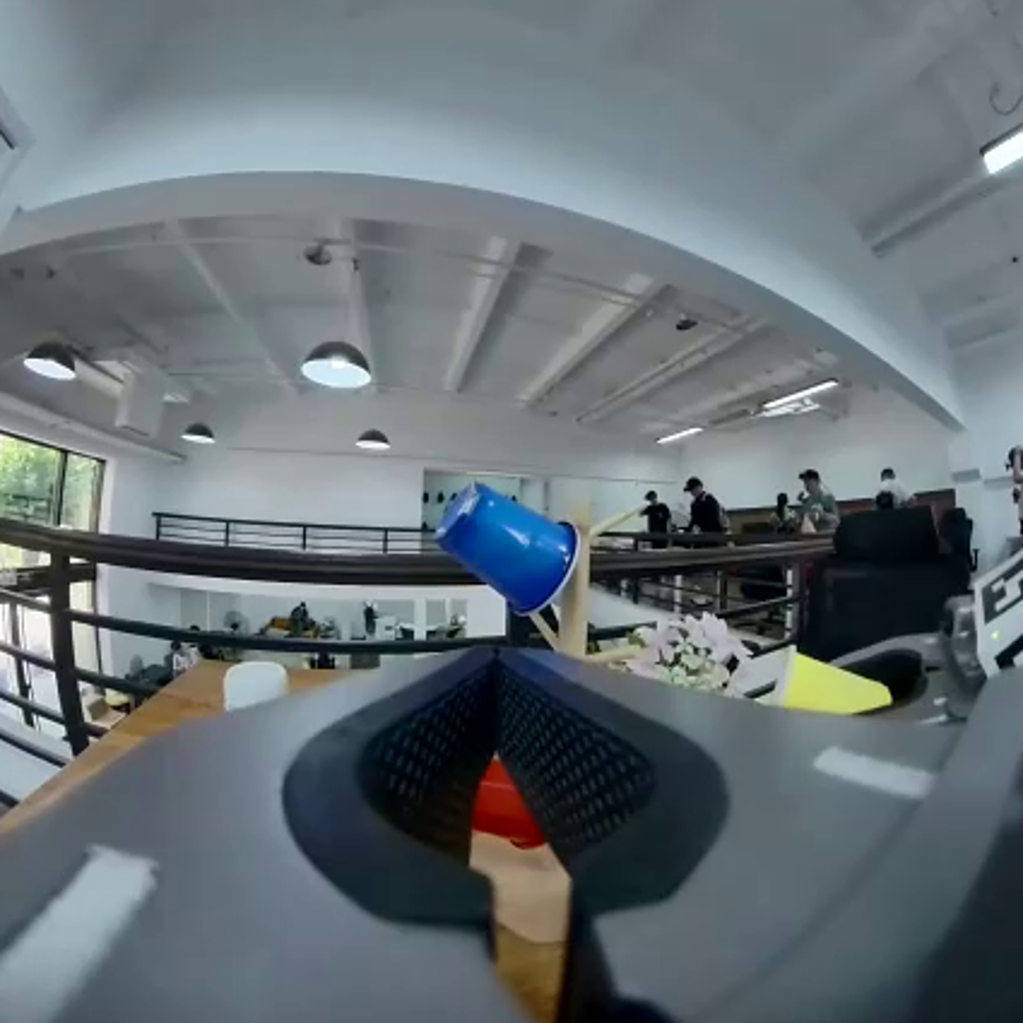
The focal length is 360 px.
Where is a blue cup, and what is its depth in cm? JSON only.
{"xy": [509, 545], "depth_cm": 21.4}
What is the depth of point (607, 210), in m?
1.124
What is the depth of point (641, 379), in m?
5.361
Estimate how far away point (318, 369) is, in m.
2.403
